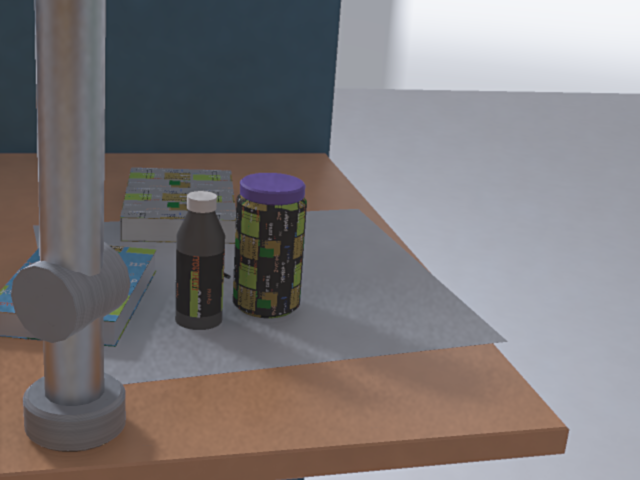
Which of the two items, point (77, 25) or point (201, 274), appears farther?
point (201, 274)

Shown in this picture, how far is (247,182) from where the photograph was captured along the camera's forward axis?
0.984 metres

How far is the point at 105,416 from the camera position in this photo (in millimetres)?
759

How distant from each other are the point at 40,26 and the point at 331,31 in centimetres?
97.6

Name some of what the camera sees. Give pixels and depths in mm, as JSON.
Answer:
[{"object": "book", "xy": [166, 202], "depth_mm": 1246}]

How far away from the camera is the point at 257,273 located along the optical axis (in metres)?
0.991

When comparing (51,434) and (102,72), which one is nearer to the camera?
(102,72)

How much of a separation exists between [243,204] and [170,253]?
0.740 feet

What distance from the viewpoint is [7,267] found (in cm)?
109.3

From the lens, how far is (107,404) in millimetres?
766

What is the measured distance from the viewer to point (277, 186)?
3.211 ft

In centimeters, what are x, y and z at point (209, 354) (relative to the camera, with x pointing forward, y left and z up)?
(93.0, 11.0, -11.4)

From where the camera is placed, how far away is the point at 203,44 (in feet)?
5.053

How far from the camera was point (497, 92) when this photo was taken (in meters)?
6.039

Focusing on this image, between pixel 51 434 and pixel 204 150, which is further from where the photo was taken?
pixel 204 150

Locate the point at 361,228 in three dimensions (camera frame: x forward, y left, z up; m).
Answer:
(1.301, -0.058, 0.016)

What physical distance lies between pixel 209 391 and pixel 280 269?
6.99 inches

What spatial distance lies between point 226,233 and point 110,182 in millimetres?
294
